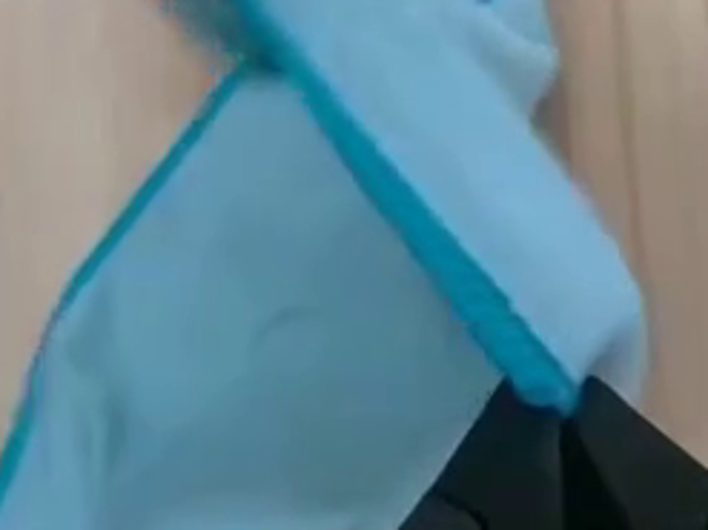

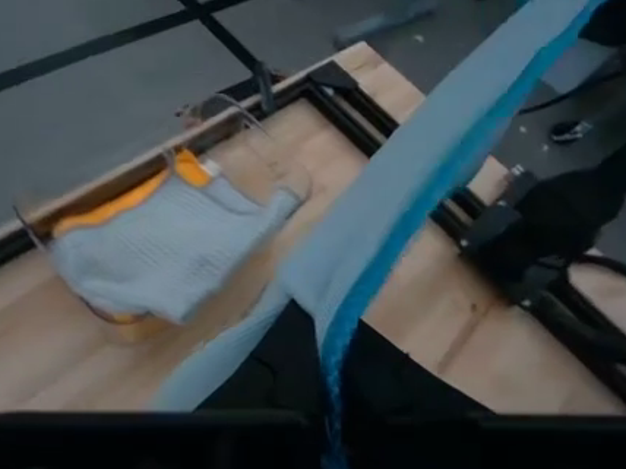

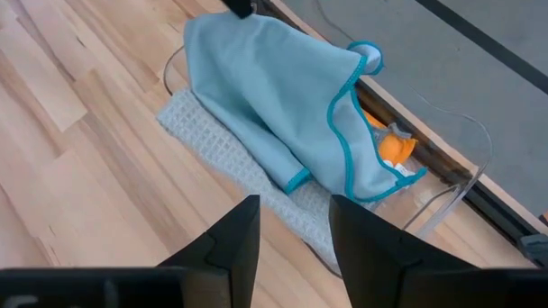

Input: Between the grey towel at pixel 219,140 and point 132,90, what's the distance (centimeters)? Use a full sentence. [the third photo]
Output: The vector from the grey towel at pixel 219,140 to point 132,90 has a length of 20.7 cm.
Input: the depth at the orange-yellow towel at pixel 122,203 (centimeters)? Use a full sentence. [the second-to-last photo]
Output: The orange-yellow towel at pixel 122,203 is at a depth of 50.6 cm.
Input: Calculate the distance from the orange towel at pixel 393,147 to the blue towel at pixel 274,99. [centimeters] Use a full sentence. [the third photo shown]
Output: The real-world distance between the orange towel at pixel 393,147 and the blue towel at pixel 274,99 is approximately 14.0 cm.
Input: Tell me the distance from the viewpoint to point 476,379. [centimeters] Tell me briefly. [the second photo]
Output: In camera coordinates, point 476,379 has a depth of 56.9 cm.
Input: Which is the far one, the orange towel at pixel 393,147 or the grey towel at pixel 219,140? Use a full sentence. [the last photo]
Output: Between the grey towel at pixel 219,140 and the orange towel at pixel 393,147, the one that lies farther from the camera is the orange towel.
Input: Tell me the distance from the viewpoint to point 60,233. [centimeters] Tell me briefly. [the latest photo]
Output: The depth of point 60,233 is 33.2 cm.
